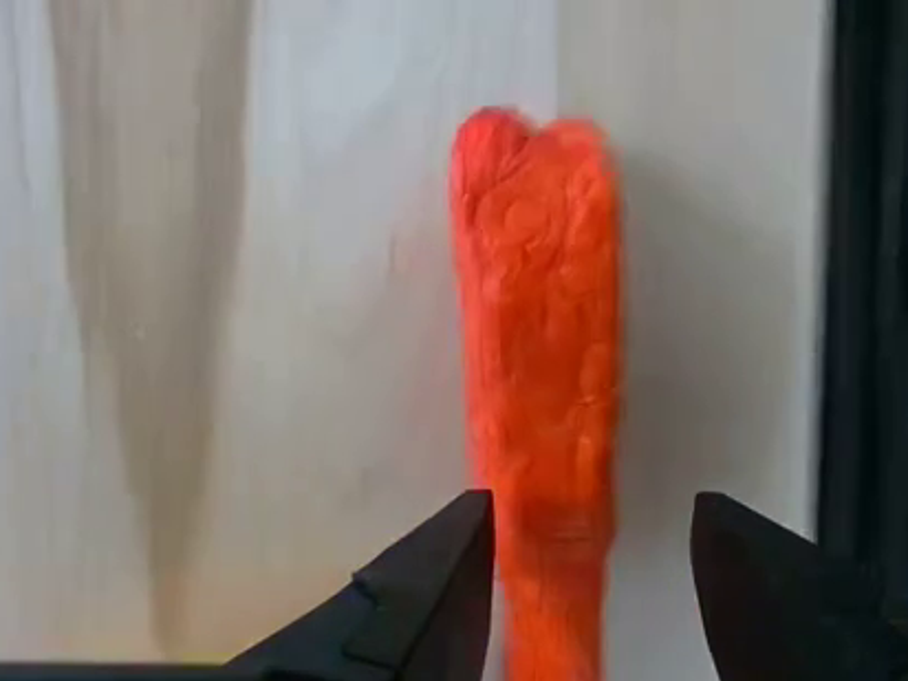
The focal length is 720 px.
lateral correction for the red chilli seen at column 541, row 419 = left by 0.010 meters
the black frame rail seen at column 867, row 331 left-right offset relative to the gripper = right by 0.052 meters
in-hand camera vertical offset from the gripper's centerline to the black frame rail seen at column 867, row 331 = up by 0.022 meters
